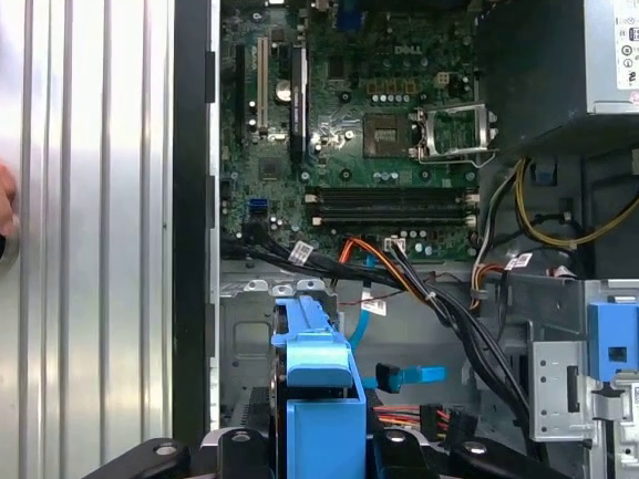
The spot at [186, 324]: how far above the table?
about 6.8 inches
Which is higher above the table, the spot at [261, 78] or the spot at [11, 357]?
the spot at [261, 78]
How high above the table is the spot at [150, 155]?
about 0.0 inches
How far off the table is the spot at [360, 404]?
about 12.2 inches
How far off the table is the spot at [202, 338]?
about 6.8 inches
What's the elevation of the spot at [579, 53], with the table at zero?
about 5.8 inches
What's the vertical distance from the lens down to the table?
about 16.8 inches
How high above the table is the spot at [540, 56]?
about 4.2 inches
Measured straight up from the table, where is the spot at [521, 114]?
about 3.0 inches
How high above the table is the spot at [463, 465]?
about 12.5 inches
